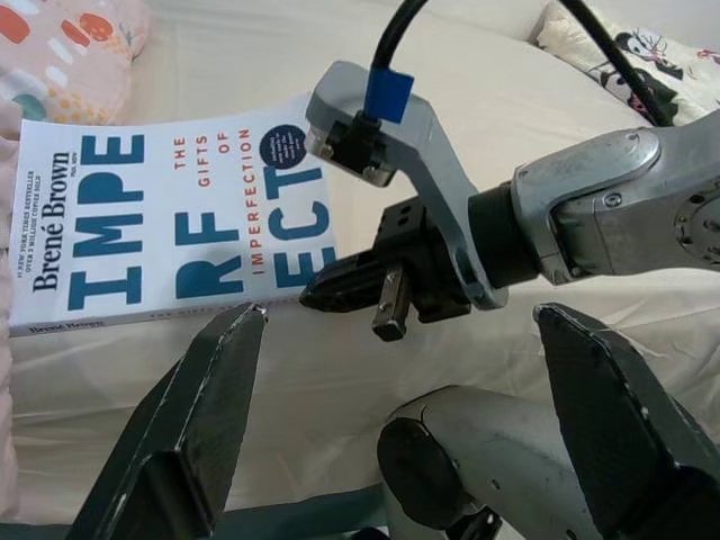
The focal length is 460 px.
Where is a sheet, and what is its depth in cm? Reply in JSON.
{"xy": [59, 374], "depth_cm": 26.3}
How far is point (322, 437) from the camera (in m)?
0.365
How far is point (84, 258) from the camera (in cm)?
27.9
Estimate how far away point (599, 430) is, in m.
0.080
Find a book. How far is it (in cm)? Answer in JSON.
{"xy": [196, 216], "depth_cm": 30.5}
